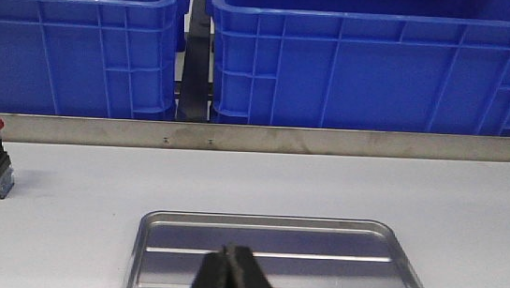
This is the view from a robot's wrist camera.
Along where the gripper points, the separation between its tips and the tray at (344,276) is 23.2 centimeters.
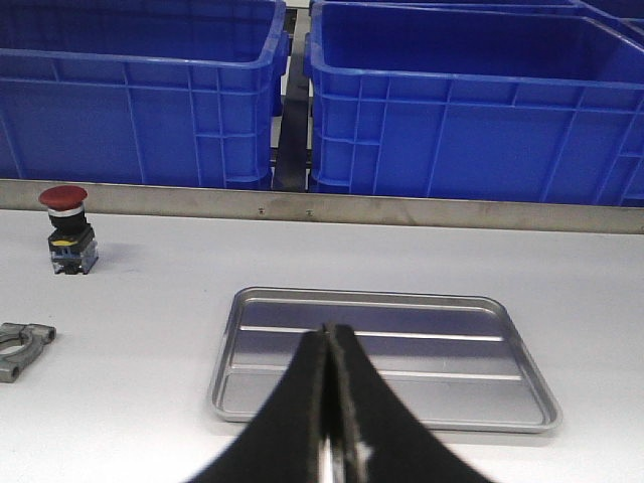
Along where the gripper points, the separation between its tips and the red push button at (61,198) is 32.1 centimeters.
